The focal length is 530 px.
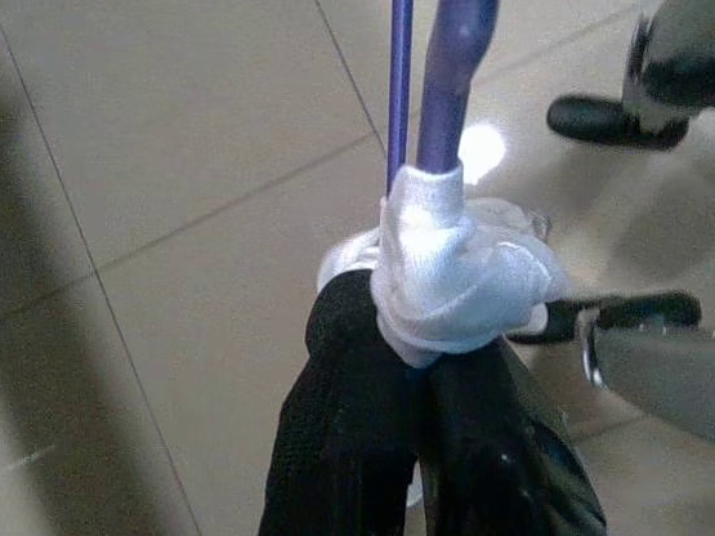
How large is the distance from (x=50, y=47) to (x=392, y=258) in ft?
3.58

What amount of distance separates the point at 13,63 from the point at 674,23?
1.04 m

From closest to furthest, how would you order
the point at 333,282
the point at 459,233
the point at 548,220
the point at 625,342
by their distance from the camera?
1. the point at 459,233
2. the point at 333,282
3. the point at 625,342
4. the point at 548,220

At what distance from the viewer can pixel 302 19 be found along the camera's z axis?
0.84 m

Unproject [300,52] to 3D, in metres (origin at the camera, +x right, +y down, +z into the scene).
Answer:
(-0.093, -0.352, 0.841)

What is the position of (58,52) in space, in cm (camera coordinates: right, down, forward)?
(-53.6, -38.7, 91.7)

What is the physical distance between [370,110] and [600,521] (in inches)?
31.79

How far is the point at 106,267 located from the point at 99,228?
0.07m

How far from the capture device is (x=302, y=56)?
0.84 m

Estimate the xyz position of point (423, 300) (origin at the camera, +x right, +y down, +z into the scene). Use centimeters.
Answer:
(0.8, 0.4, 6.4)

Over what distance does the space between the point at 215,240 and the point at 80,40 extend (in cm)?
44.0

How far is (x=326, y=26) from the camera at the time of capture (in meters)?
0.83

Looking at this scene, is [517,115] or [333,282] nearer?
[333,282]

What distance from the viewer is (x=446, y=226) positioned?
63 millimetres

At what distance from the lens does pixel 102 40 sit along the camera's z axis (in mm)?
904

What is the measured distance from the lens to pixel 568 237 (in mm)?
759

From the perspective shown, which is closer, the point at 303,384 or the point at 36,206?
the point at 303,384

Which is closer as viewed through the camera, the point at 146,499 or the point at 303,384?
the point at 303,384

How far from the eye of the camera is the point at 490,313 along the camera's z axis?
0.217ft

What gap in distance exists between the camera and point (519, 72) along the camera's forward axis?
2.506 ft

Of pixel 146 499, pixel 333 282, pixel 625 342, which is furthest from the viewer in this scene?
pixel 146 499

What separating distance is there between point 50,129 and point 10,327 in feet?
1.21

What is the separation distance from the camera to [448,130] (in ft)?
0.20
